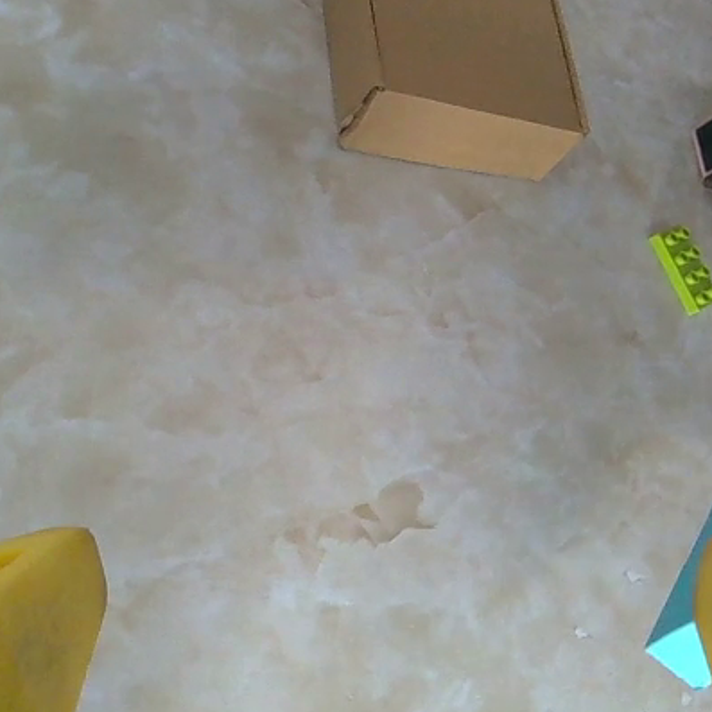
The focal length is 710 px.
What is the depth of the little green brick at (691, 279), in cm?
51.2
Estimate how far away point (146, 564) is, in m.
0.289
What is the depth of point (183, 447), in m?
0.312
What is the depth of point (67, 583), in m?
0.085
